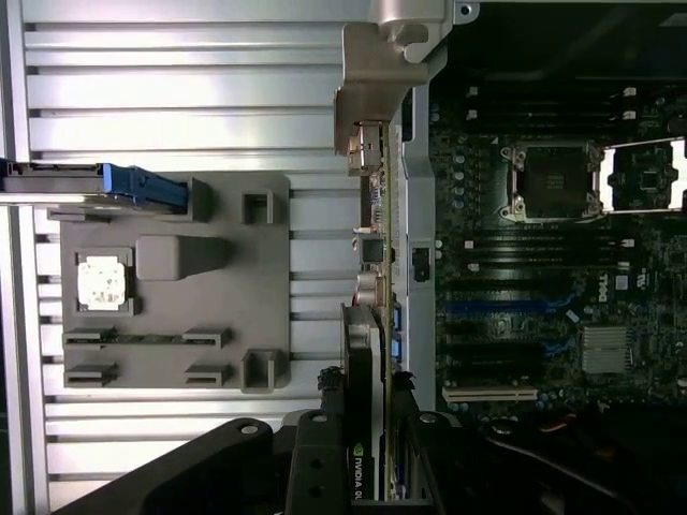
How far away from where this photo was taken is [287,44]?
39.8cm

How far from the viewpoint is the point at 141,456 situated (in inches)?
16.53

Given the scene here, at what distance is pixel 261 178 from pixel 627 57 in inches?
12.87

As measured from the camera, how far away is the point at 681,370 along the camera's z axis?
1.334 ft

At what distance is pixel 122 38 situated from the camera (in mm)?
398

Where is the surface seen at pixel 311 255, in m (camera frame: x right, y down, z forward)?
(-0.030, -0.007, 0.412)

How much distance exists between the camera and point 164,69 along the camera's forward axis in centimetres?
40.0

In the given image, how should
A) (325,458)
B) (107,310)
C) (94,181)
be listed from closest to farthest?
(325,458), (94,181), (107,310)

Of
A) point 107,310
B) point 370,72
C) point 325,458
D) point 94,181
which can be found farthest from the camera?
point 107,310

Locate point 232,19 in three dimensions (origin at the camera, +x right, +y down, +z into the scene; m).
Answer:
(-0.104, -0.230, 0.396)

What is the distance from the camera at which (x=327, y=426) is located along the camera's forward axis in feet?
0.344

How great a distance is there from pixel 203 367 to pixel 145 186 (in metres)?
0.194

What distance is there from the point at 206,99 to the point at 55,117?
14.9cm

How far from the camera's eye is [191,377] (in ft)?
1.277

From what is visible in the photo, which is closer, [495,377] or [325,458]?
[325,458]

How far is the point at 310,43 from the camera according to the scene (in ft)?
1.306

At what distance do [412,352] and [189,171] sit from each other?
284mm

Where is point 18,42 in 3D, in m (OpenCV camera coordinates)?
(-0.309, -0.211, 0.400)

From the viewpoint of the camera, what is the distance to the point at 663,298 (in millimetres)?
402

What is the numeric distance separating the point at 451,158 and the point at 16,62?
424 mm

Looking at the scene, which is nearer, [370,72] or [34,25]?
[370,72]

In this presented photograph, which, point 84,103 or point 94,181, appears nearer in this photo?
point 94,181

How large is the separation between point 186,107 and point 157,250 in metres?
0.200
